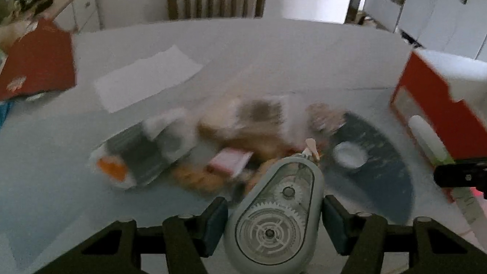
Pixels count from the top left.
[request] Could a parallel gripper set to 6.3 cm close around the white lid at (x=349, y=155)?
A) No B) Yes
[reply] B
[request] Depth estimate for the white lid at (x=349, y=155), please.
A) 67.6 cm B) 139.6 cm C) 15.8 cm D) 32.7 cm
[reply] D
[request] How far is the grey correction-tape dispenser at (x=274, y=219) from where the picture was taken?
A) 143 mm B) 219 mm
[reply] A
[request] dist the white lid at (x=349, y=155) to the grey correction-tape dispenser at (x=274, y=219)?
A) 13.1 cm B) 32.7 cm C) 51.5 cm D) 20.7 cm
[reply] D
